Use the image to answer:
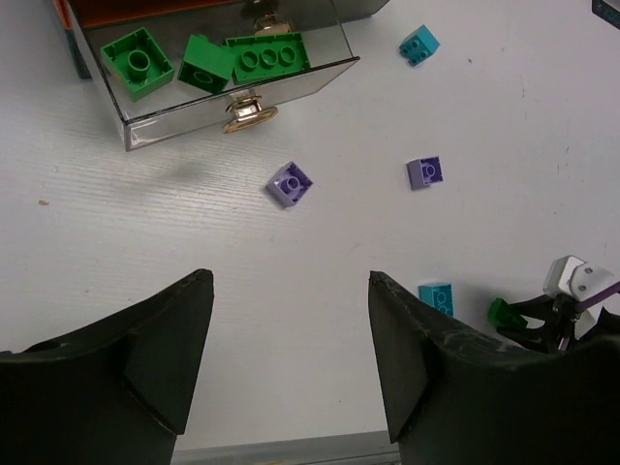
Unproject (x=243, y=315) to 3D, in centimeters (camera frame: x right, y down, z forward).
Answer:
(-5.8, 7.7, 37.2)

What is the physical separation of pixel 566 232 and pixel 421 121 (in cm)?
31.8

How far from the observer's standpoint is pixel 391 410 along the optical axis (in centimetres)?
10.9

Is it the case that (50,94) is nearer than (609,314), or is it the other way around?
(50,94)

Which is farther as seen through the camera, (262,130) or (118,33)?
(262,130)

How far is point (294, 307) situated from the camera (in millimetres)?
395

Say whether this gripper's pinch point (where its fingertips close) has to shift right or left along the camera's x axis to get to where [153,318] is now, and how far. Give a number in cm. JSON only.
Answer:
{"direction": "left", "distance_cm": 3.2}

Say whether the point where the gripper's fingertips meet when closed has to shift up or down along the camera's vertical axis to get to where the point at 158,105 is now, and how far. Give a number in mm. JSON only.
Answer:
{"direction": "up", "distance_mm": 108}

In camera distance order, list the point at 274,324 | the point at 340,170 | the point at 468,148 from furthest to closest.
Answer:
the point at 468,148, the point at 340,170, the point at 274,324

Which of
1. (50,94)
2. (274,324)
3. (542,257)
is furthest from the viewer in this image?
(542,257)

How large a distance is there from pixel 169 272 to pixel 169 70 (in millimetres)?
176

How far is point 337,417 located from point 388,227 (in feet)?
0.72

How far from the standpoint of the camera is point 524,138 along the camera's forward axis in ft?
1.83

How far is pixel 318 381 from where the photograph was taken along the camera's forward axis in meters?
0.40

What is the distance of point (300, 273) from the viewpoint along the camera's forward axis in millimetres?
399

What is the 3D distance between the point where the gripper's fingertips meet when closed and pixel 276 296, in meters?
0.24

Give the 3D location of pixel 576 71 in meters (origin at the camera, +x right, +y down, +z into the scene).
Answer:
(0.451, -0.271, 0.619)

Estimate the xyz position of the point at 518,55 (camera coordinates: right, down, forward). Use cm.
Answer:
(32.1, -26.8, 55.8)

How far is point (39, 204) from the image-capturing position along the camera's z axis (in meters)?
0.30

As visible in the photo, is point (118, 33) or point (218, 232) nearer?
point (118, 33)

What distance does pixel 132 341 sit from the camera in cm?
8.2

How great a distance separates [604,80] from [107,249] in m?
0.81

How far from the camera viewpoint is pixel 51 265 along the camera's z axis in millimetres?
307

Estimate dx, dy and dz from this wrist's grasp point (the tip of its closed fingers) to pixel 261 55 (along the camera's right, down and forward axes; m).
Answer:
(-0.026, -0.152, 0.134)

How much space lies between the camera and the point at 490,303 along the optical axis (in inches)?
20.23

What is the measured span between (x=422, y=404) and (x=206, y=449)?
0.34 metres

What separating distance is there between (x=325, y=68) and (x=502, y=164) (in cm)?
38.7
